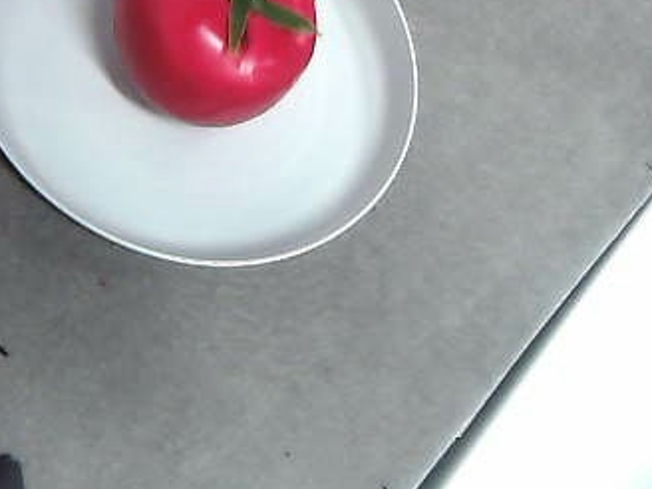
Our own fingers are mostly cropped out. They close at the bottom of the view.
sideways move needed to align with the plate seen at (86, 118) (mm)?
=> left by 109mm
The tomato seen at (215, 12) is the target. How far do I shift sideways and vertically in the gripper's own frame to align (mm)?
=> left by 52mm and up by 40mm
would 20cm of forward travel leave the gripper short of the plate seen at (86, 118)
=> yep
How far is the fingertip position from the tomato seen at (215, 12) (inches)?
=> 9.3in
